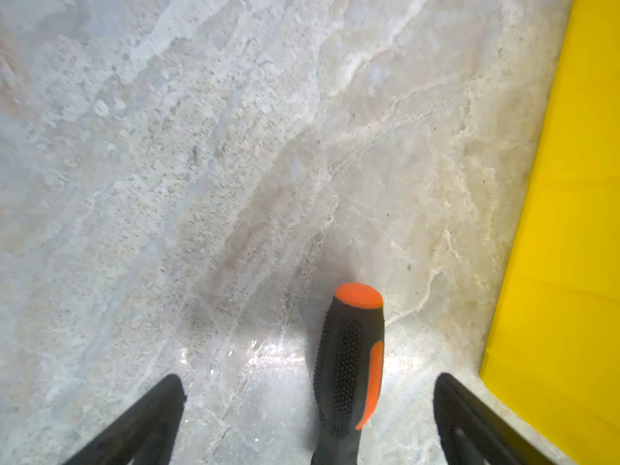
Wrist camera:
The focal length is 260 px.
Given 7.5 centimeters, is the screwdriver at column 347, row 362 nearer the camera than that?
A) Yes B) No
B
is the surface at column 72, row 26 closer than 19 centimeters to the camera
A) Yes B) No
A
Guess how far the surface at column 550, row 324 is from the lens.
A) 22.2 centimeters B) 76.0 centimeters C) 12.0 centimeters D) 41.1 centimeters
C
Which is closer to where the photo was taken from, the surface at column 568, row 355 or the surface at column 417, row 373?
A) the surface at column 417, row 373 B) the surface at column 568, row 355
B
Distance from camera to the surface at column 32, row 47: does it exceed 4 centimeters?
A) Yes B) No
A
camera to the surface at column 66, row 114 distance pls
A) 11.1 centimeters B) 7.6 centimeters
A
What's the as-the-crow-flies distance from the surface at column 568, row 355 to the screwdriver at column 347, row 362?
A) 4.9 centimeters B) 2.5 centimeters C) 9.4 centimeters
C
